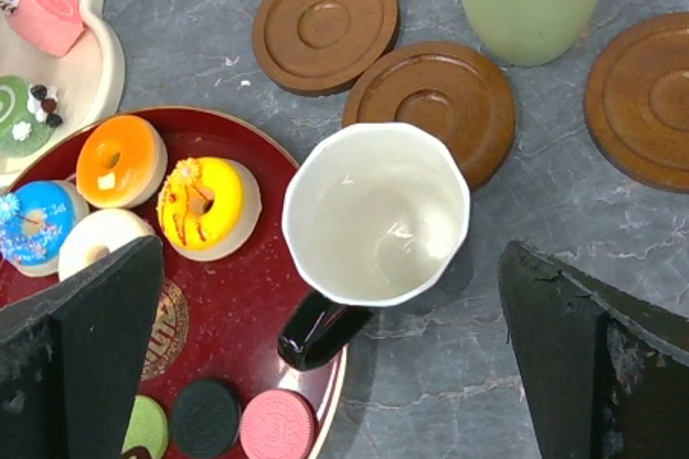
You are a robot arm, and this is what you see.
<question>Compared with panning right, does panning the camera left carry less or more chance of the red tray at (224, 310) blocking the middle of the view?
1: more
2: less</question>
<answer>1</answer>
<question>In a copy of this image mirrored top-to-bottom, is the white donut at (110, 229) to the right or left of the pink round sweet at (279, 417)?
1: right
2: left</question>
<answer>2</answer>
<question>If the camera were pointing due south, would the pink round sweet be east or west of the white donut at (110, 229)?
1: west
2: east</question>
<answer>1</answer>
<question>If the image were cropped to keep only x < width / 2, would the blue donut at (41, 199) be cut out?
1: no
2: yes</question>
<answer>1</answer>
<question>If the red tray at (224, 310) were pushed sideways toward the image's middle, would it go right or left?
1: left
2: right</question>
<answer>2</answer>
